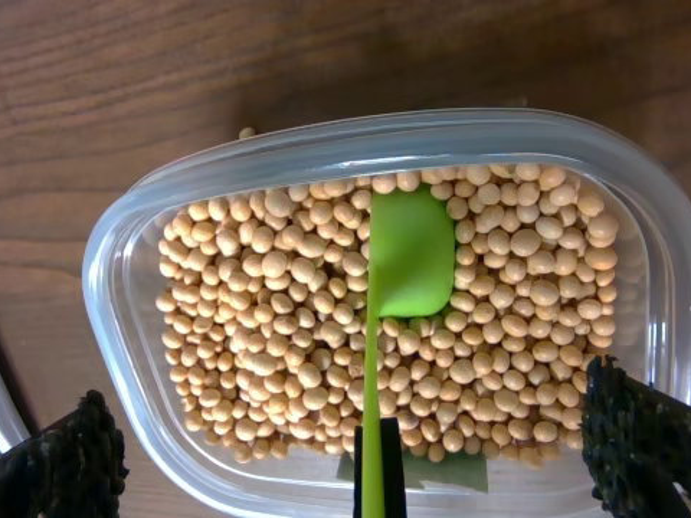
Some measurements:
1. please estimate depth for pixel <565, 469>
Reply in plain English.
The distance between the lens and pixel <565, 469> is 137 millimeters.
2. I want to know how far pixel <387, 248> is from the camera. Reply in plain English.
The distance between the lens and pixel <387, 248> is 132 millimeters.
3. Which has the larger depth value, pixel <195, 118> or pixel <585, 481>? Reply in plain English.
Looking at pixel <195, 118> and pixel <585, 481>, the one further back is pixel <195, 118>.
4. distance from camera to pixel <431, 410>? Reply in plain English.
Pixel <431, 410> appears at a camera distance of 147 millimeters.
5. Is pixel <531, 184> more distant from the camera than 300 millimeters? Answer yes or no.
No
